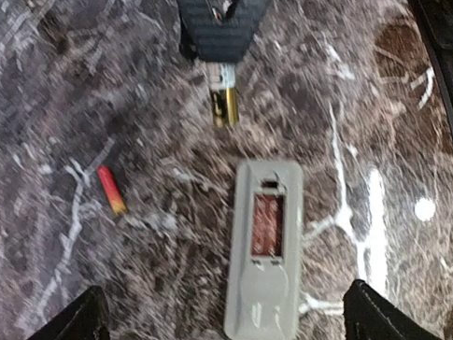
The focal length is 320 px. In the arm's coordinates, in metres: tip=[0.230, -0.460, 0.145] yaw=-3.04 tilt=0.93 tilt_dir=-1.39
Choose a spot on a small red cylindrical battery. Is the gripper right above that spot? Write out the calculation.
Small red cylindrical battery: pixel (119, 207)
Spot straight below the gripper: (245, 299)
Gap right in the image ≈ -0.098 m
Gap up in the image ≈ 0.068 m
Image right, in the arm's axes = (cos(yaw), sin(yaw)) = (cos(-3.04), sin(-3.04)) = (-0.995, -0.101)
Image up, in the arm's axes = (-sin(yaw), cos(yaw)) = (0.101, -0.995)
Move = gap right × image right + gap up × image up = -0.098 × (-0.995, -0.101) + 0.068 × (0.101, -0.995) = (0.104, -0.058) m
Target = tip + move = (0.230, -0.460) + (0.104, -0.058) = (0.334, -0.518) m
Distance to move = √(0.104² + (-0.058)²) = 0.119 m
Lined up (within 0.02 m)? 0.119 ≥ 0.02, so no
